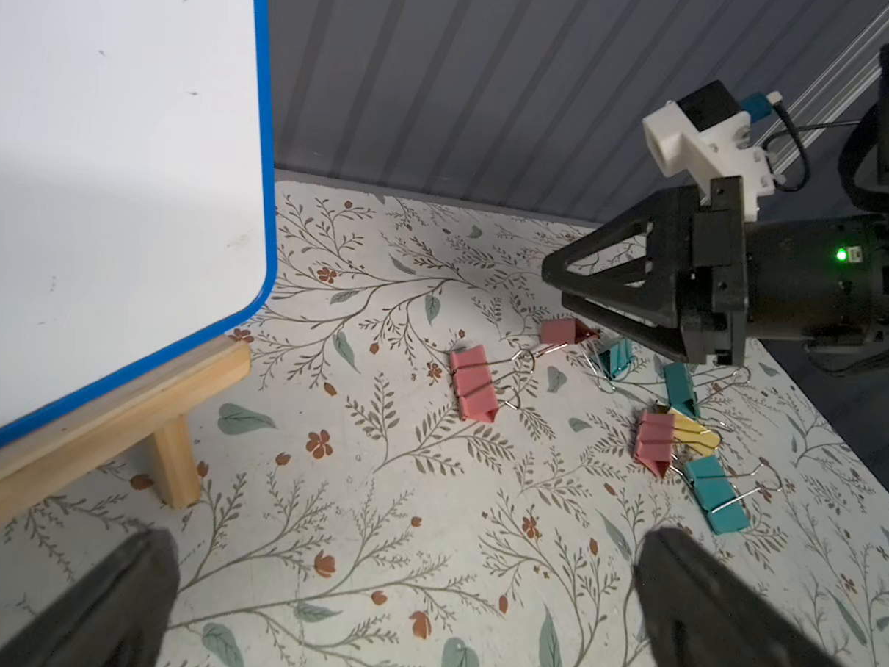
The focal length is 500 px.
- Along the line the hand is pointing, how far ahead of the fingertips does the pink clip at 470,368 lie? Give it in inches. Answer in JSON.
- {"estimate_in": 9.5}
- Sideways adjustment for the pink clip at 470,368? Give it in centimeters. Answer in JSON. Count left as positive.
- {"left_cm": -5.4}
